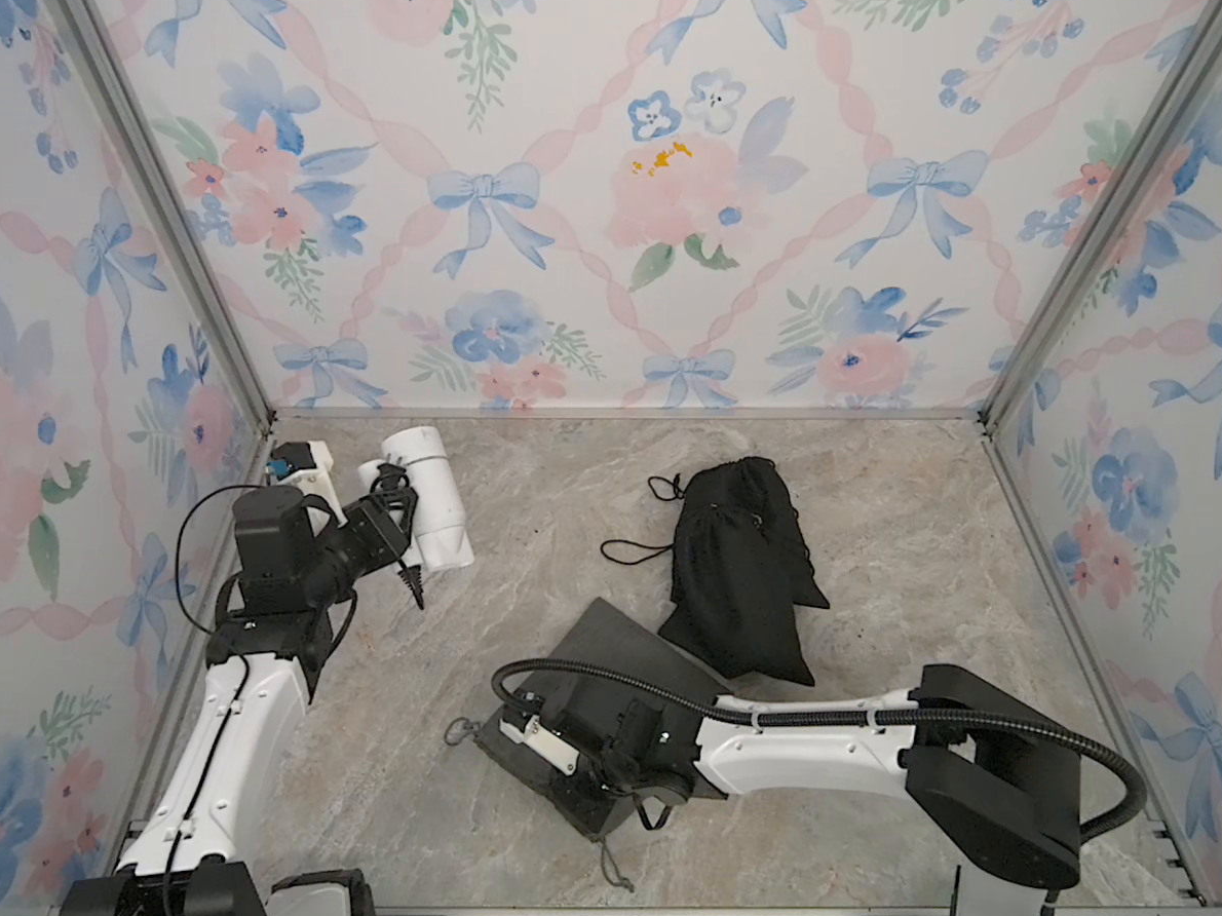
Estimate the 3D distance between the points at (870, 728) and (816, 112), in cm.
72.6
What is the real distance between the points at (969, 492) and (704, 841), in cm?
65.3
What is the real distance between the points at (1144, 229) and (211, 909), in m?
1.166
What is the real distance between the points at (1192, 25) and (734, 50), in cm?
48.7
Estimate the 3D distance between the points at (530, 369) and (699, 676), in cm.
54.0
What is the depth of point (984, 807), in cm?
46.0
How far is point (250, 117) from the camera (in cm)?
89.9
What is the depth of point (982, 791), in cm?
46.2
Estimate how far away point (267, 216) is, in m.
1.000
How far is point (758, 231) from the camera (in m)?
1.020
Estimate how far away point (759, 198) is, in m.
0.986
